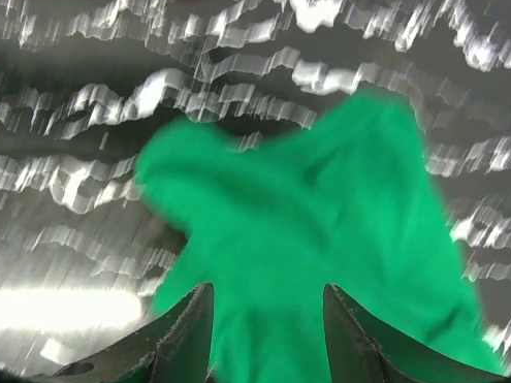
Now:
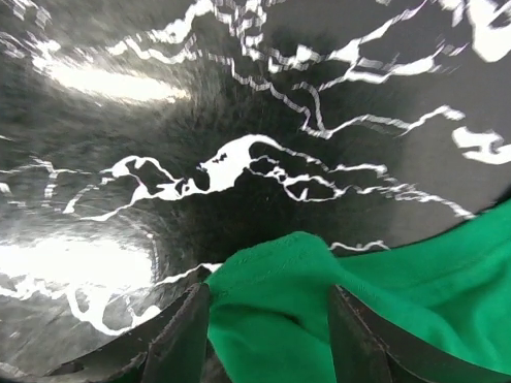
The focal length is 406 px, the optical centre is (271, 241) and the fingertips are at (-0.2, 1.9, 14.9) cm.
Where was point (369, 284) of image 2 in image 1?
[242, 160]
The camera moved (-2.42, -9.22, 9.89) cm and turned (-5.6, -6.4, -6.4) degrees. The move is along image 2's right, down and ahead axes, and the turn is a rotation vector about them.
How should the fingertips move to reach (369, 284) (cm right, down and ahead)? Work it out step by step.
Match in image 1: (242, 160)
Lens distortion: small
Without the rotation = (242, 160) rotated by (5.6, 6.4, 6.4) degrees = (299, 118)
Disparity in y = 118 − 284 = -166 px
Pixels from centre = 118 − 241 = -123 px
Depth = (focal length × move down − pixels from centre × move ahead) / disparity = (406 × (-9.22) − (-123) × 9.89) / (-166) = (-3743.32 − (-1216.47)) / (-166) = -2526.85 / (-166) = 15.2 cm
Right of the camera = (x − centre x) × depth / focal length = (369 − 271) × 15.2 / 406 = 3.7 cm
Down from the camera = (y − centre y) × depth / focal length = (284 − 241) × 15.2 / 406 = 1.6 cm
Offset = (right, down, depth) − fingertips = (3.7, 1.6, 15.2) − (-0.2, 1.9, 14.9) = (3.9, -0.3, 0.3) cm
Between the fingers? maybe
